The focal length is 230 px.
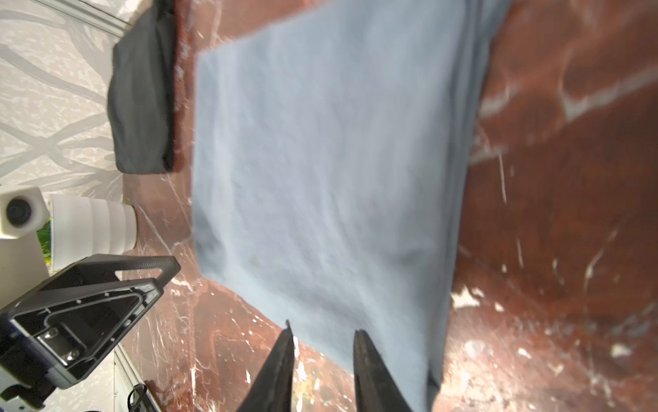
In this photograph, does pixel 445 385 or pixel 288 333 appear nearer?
pixel 288 333

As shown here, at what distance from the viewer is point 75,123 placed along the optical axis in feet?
1.772

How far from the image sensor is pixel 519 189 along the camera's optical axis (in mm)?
106

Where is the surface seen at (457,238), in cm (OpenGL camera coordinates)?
(7.2, -1.5, -12.1)

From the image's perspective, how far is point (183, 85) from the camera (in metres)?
0.334

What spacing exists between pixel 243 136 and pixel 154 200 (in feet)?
1.069

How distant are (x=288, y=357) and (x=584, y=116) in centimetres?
14.4

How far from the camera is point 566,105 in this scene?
97 mm

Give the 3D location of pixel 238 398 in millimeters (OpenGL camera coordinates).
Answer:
(-89, -193, -250)

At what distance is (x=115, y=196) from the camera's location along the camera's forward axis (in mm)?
604

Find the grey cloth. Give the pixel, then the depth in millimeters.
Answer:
[320,160], 146 millimeters

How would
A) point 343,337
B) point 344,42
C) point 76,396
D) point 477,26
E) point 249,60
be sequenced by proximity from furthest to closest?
point 76,396, point 249,60, point 343,337, point 344,42, point 477,26

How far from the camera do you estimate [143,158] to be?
0.389 meters

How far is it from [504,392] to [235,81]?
0.882 feet

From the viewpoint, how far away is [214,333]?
0.928 ft

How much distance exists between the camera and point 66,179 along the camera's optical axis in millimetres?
534

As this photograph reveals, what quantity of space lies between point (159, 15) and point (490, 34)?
426 mm
